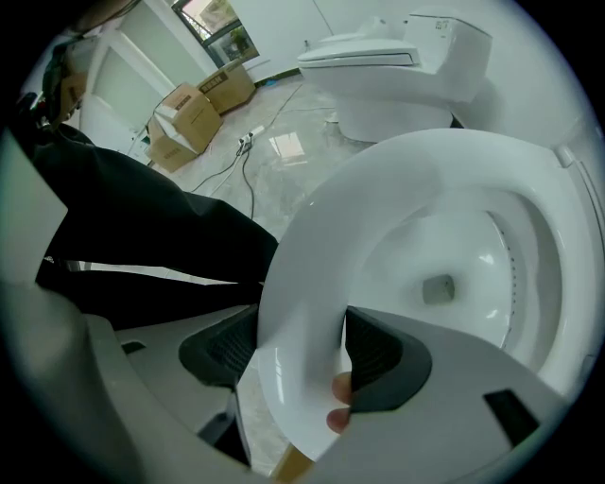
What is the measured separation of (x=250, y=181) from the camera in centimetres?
75.3

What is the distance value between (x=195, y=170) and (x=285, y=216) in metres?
1.12

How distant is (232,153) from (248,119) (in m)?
0.48

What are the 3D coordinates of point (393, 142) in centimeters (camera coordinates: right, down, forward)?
(5.8, -6.2, 7.2)

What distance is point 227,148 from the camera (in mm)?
958

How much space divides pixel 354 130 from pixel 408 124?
0.841 feet

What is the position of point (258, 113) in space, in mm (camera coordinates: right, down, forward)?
(-398, -1144, 1017)

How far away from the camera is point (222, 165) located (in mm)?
895

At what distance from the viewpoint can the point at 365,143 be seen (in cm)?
61.3

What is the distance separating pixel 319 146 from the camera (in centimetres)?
69.1

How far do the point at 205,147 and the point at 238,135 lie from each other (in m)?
0.45

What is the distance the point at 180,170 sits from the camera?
3.898 feet

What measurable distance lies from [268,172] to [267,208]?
9.11 inches

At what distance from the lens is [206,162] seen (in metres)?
1.01

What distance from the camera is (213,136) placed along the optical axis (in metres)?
1.15

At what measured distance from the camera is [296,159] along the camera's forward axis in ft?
2.31

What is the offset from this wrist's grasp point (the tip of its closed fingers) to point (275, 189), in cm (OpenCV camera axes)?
(-12.7, -30.4, 57.7)

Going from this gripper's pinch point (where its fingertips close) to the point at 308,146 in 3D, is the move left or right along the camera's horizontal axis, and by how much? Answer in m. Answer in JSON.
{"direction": "right", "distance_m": 0.042}

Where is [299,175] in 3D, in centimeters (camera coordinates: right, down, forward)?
(-1.6, -31.7, 66.7)

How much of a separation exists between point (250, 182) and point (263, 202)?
185mm
